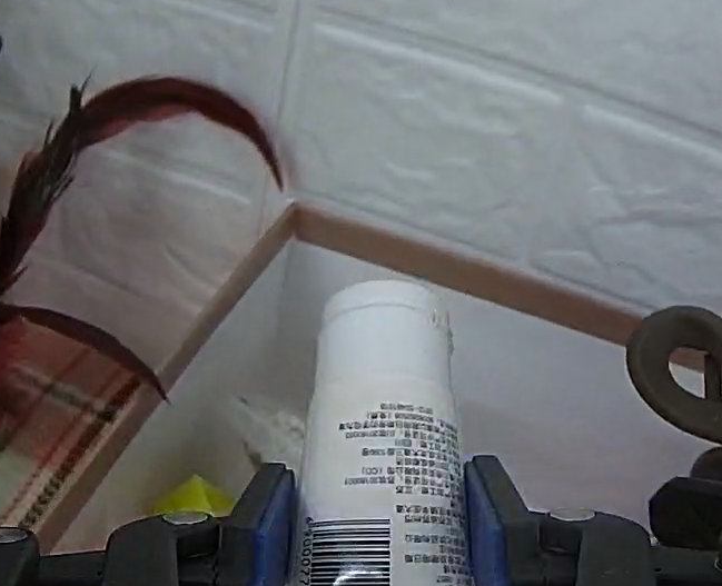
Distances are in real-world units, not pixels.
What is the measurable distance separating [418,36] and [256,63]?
64mm

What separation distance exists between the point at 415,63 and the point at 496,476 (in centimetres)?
18.8

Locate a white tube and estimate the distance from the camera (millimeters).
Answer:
[385,475], 135 millimeters

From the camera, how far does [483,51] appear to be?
0.273m

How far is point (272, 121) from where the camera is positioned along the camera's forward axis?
1.027ft

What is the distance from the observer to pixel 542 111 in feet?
0.913

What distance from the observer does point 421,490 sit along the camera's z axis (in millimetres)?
133

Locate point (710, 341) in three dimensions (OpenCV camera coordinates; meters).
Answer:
(0.081, 0.012, 0.181)

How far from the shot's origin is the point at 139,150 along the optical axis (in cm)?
33.8

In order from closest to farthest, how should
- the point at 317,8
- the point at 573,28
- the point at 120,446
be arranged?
the point at 120,446, the point at 573,28, the point at 317,8

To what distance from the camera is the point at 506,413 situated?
13.83 inches

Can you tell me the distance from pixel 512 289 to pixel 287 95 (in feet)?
0.373

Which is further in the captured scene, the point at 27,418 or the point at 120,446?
the point at 27,418

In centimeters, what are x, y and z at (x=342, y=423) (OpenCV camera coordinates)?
(-0.3, 2.3, 14.5)

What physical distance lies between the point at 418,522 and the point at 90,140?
0.231m

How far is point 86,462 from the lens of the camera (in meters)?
0.214

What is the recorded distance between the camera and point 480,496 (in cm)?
12.4

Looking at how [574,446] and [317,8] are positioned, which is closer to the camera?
[317,8]
